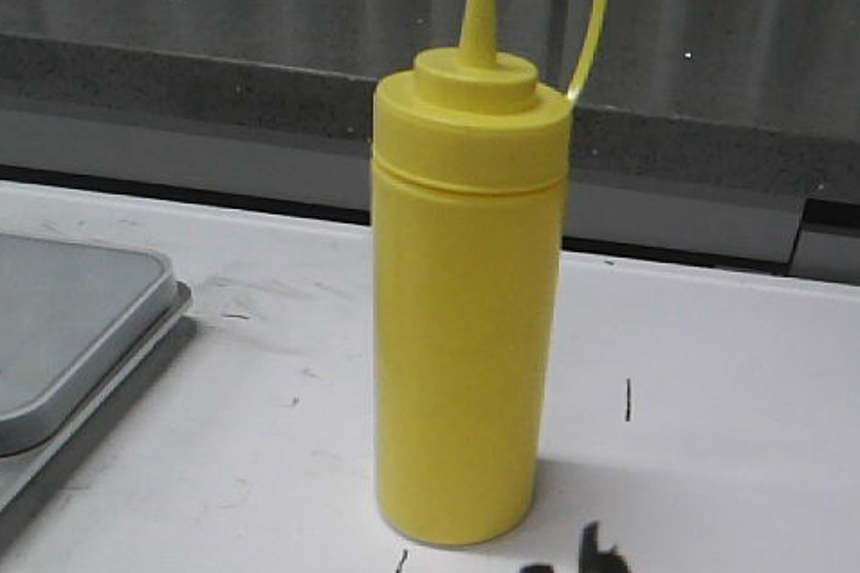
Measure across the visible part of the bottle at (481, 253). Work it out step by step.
Real size ≈ 6.0 cm
Edges: (374, 237), (559, 266)
Apparent size = √((559 − 374)² + (266 − 237)²) = 187 px
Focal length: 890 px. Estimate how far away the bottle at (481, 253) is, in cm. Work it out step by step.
Distance = focal length × real size / apparent size = 890 × 6.0 / 187 = 28.6 cm
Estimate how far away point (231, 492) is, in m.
0.353
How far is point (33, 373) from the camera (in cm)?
34.8
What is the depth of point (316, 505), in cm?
35.2
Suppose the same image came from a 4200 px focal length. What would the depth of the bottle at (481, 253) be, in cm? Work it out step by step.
Distance = focal length × real size / apparent size = 4200 × 6.0 / 187 = 134.8 cm
